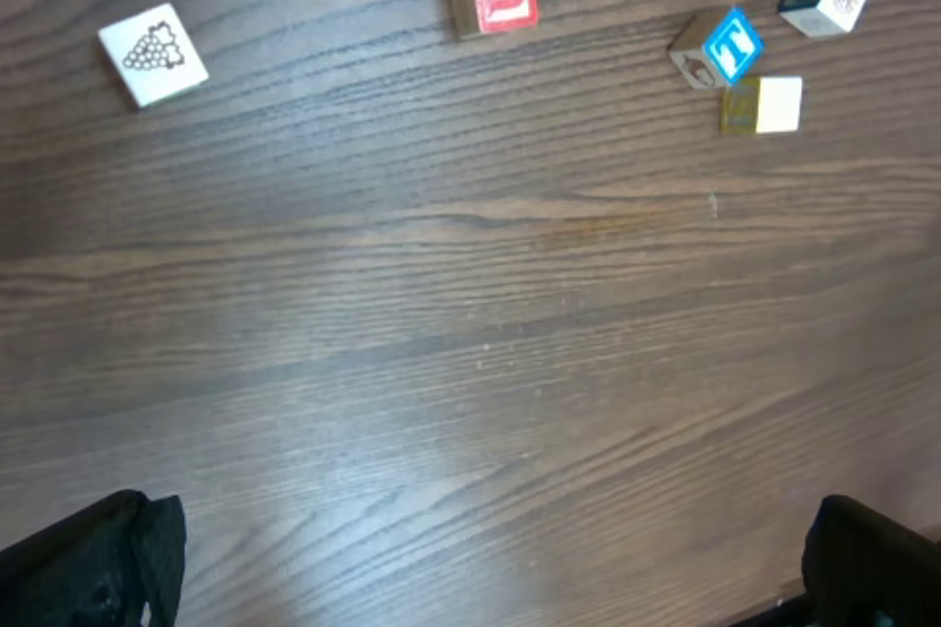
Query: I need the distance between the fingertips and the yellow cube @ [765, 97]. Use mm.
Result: 344 mm
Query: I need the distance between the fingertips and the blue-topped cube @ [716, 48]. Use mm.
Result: 324 mm
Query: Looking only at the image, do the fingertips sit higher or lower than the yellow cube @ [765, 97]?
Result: lower
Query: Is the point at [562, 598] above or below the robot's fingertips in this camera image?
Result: below
